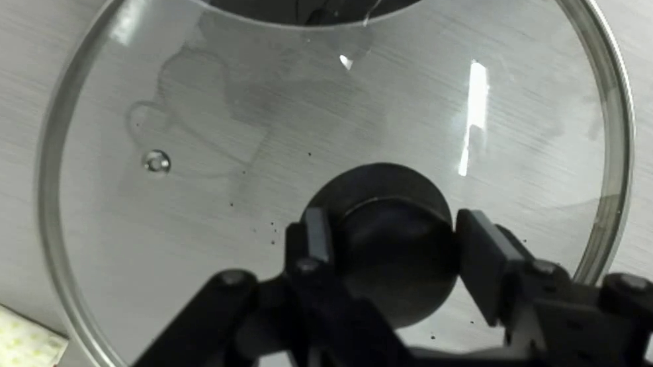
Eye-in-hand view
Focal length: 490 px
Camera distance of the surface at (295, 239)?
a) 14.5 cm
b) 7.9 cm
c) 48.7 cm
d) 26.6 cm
a)
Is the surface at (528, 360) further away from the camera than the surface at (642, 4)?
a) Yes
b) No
b)
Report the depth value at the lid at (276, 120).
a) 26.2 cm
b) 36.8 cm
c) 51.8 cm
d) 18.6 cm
b)
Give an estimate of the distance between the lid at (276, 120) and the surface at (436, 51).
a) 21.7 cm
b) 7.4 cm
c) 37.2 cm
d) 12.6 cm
d)
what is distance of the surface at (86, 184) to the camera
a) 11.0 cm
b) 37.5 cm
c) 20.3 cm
b)
